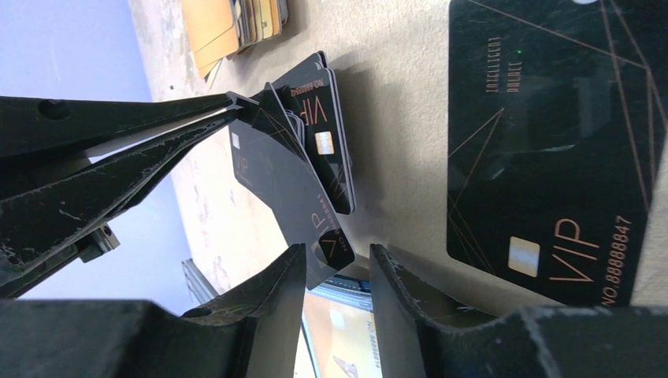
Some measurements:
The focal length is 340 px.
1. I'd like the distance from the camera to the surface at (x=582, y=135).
3.2 in
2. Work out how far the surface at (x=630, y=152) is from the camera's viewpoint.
3.0 in
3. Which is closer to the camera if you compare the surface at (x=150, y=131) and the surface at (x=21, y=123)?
The surface at (x=21, y=123)
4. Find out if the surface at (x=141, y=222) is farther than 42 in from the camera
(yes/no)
No
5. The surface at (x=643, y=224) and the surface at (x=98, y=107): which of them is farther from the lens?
The surface at (x=98, y=107)
